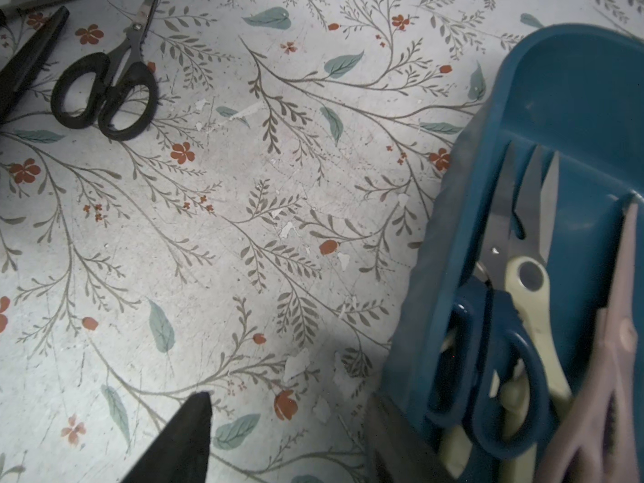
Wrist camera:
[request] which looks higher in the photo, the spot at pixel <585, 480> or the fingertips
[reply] the fingertips
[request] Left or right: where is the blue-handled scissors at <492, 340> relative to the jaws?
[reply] right
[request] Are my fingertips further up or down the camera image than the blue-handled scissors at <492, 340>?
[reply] down
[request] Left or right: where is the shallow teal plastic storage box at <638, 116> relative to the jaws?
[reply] right
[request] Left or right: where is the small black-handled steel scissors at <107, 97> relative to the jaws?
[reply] left
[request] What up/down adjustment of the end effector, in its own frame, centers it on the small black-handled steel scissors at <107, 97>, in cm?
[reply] 7.4 cm up
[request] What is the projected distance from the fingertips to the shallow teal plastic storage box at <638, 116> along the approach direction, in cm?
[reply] around 11.0 cm
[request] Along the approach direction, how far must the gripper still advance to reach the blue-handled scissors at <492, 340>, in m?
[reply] around 0.046 m
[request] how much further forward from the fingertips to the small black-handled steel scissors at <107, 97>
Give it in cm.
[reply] around 14.2 cm
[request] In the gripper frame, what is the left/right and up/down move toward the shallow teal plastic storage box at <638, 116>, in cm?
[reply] 18.2 cm right, 6.8 cm up
